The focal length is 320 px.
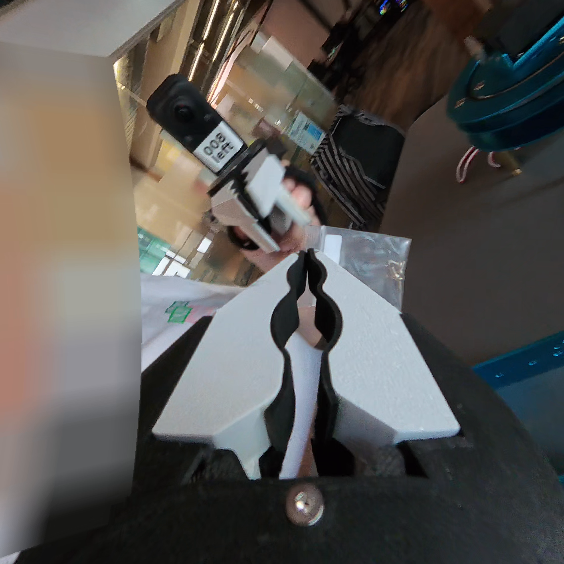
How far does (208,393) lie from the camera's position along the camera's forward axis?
7.4 cm

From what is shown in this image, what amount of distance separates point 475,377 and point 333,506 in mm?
45

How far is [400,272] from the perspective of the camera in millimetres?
157

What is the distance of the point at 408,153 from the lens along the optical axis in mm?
411

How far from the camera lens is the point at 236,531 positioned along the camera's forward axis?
4.8 cm

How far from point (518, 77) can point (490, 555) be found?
0.23m

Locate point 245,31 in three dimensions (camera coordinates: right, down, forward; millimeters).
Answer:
(-388, -2853, 3696)

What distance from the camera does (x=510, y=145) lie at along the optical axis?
0.618 ft

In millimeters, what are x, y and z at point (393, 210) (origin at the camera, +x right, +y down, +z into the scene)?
(133, -84, 367)

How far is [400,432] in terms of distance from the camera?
0.06m

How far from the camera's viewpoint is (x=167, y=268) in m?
2.62

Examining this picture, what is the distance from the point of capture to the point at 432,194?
31.6cm

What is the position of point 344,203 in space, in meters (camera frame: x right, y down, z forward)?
(0.397, -0.483, 1.938)

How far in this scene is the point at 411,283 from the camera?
0.902 ft
